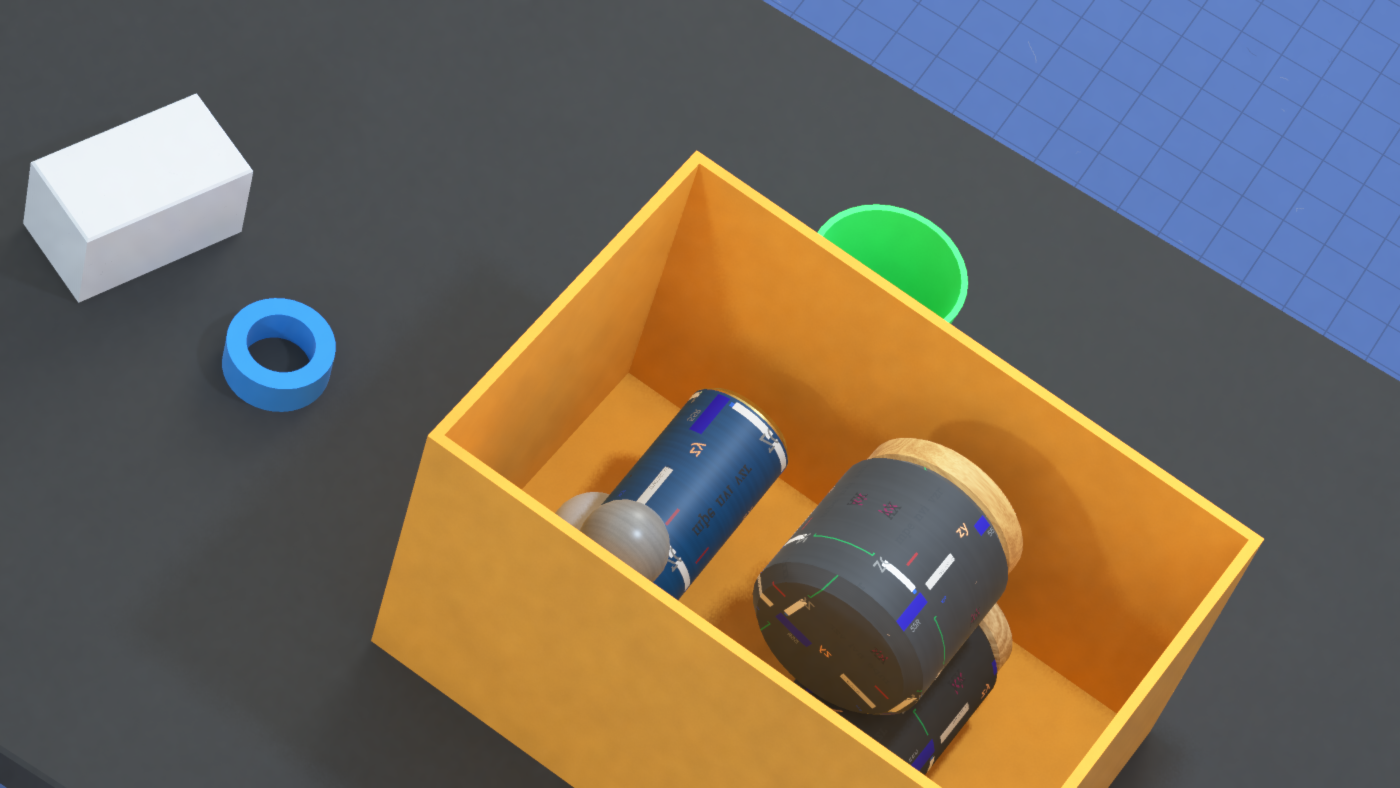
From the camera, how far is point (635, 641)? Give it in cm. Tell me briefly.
It's 178cm away.

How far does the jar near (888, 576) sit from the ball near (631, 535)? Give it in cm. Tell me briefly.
Close to 11cm.

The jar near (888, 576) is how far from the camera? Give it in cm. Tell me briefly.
I'd say 180cm.

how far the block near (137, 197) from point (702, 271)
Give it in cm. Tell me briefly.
Close to 26cm.

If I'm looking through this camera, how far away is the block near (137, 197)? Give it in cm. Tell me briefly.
It's about 196cm away.

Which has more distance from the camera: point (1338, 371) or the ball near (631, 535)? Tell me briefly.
I think point (1338, 371).

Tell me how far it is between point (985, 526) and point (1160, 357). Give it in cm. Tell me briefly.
Just about 29cm.

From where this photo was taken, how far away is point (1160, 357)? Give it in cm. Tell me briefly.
209cm or so.

